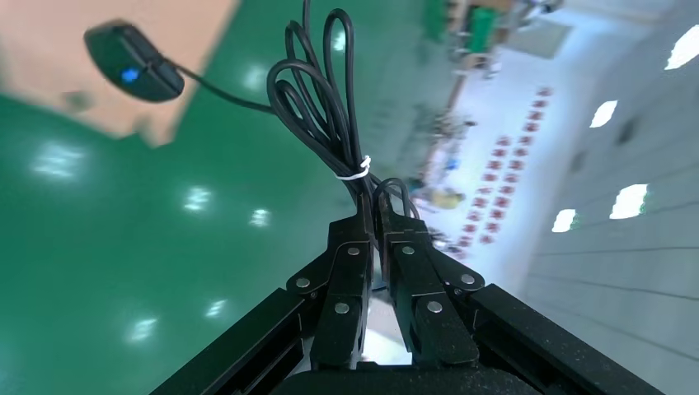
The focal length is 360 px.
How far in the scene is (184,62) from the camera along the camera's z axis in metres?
0.47

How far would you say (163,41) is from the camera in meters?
0.44
